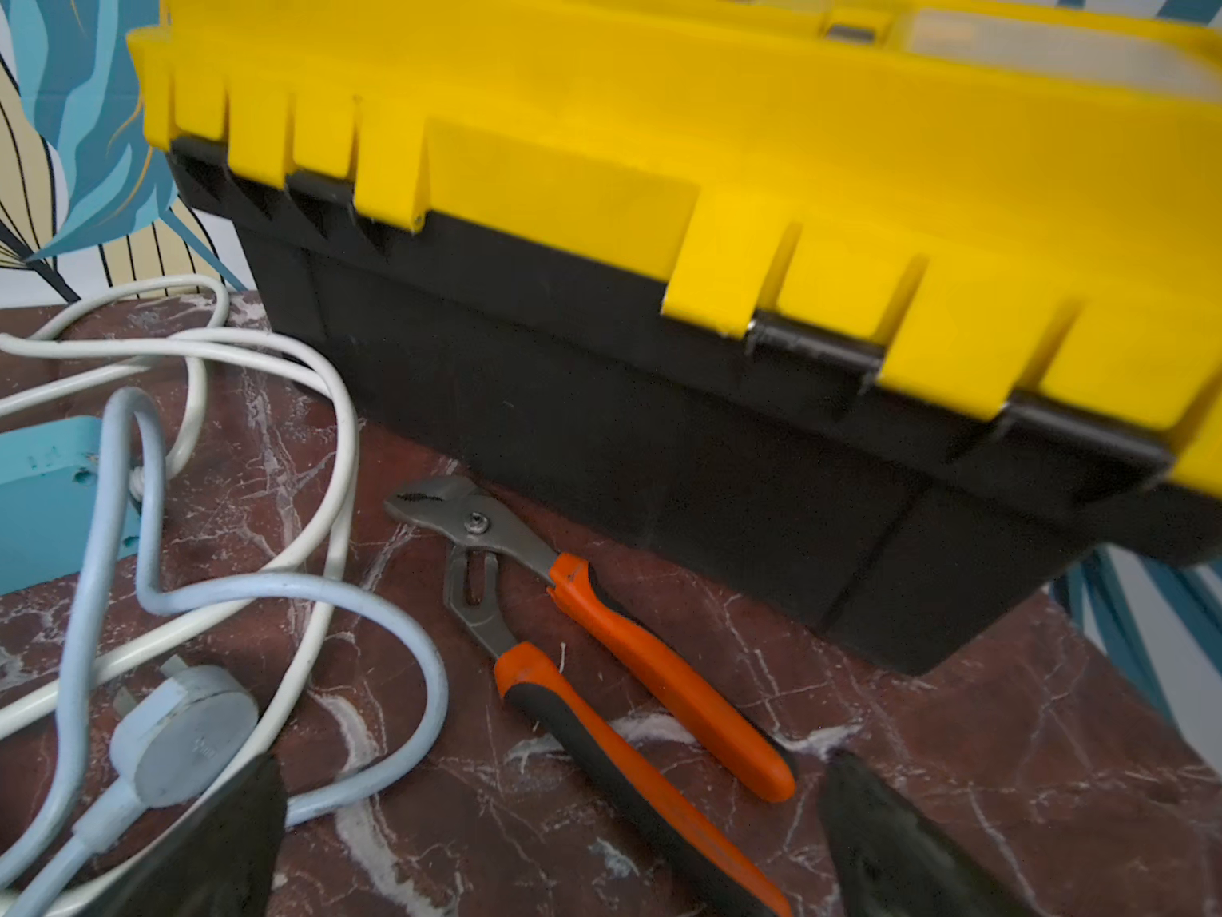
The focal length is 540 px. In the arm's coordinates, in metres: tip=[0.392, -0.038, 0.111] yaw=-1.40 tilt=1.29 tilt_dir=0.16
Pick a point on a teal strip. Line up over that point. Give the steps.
Teal strip: pixel (1108, 601)
Going straight down, the gripper lands at: (535, 910)
Error right in the image ≈ 0.265 m
Error up in the image ≈ 0.115 m
Image right, in the arm's axes = (cos(yaw), sin(yaw)) = (cos(-1.40), sin(-1.40)) = (0.170, -0.985)
Image up, in the arm's axes = (-sin(yaw), cos(yaw)) = (0.985, 0.170)
Move = error right · image right + error up · image up = 0.265 · (0.170, -0.985) + 0.115 · (0.985, 0.170) = (0.158, -0.241) m
New position = tip + move = (0.392, -0.038) + (0.158, -0.241) = (0.550, -0.279) m
Length of the move = √(0.158² + (-0.241)²) = 0.288 m
Lined up before the move (within 0.02 m)? 0.288 ≥ 0.02, so no
